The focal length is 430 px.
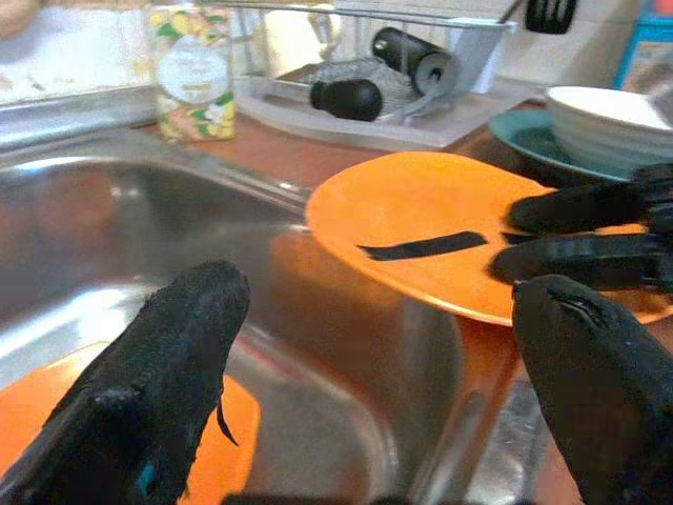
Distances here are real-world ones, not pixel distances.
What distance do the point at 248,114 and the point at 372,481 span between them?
38.6 centimetres

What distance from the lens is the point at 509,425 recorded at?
6.41 inches

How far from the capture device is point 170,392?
6.5 centimetres

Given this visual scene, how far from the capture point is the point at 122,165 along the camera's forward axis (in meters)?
0.365

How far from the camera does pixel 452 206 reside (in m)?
0.306

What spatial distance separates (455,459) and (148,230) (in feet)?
1.108

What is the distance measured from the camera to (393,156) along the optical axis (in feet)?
1.169

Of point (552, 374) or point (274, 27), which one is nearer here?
point (552, 374)

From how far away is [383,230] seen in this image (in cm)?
26.3

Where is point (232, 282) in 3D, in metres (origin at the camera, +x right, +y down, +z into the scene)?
(-0.023, 0.006, 0.092)

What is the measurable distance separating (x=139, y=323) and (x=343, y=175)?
25.2cm

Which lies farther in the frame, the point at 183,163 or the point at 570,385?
the point at 183,163

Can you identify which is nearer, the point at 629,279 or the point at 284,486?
the point at 629,279

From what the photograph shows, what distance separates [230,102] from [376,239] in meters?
0.260

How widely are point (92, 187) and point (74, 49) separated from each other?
162 mm

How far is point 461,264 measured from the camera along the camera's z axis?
242mm

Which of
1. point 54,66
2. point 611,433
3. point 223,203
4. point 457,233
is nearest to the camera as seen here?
point 611,433

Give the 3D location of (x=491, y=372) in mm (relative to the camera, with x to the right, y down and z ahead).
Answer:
(67, 53, 187)

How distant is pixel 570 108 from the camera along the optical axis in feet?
1.156

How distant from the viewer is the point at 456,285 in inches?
8.48

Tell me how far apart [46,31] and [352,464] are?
1.524 ft

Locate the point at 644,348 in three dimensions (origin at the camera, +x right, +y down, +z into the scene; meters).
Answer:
(0.048, 0.015, 0.067)

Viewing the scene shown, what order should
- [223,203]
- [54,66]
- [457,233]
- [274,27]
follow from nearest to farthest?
[457,233] → [223,203] → [54,66] → [274,27]
